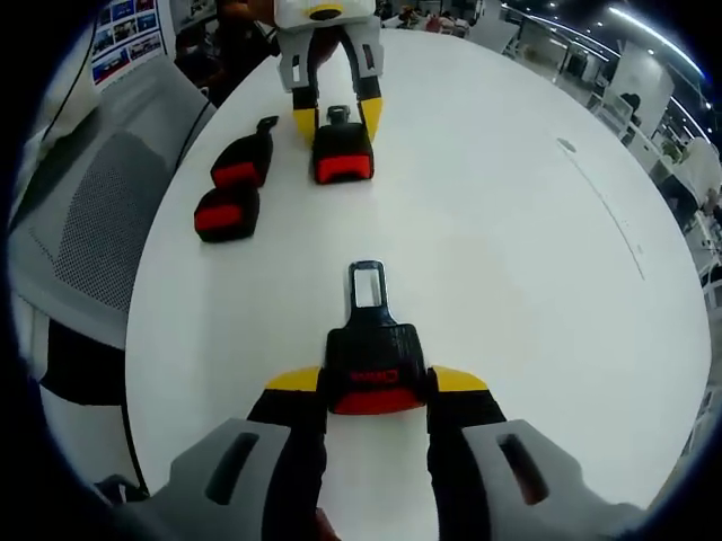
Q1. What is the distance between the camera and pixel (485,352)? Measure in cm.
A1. Somewhere near 13.8 cm.

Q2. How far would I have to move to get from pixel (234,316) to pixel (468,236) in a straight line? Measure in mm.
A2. Close to 188 mm.

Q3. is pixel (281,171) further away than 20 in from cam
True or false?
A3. false

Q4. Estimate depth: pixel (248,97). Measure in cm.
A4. It's roughly 33.1 cm from the lens.

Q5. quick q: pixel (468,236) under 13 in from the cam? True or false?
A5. true

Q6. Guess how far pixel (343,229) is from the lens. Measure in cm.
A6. Depth: 18.1 cm.

